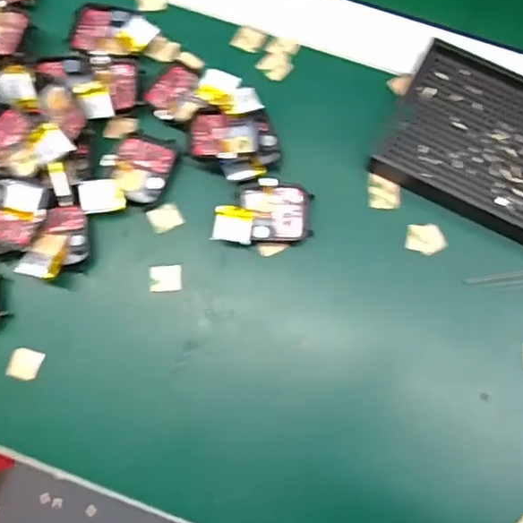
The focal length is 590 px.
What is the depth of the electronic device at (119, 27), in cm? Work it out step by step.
Opposite edges: (72, 25), (156, 37)
Real size ≈ 5.5 cm
Size in pixels = √((156 - 72)² + (37 - 25)²) = 85 px
Distance from the camera = focal length × real size / size in pixels = 590 × 5.5 / 85 = 38.2 cm
